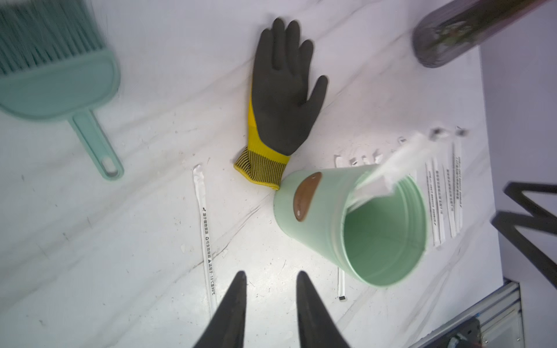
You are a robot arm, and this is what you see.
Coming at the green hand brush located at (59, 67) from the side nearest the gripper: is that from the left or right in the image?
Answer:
right
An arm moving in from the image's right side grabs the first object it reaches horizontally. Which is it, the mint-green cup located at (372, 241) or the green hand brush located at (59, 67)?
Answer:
the mint-green cup
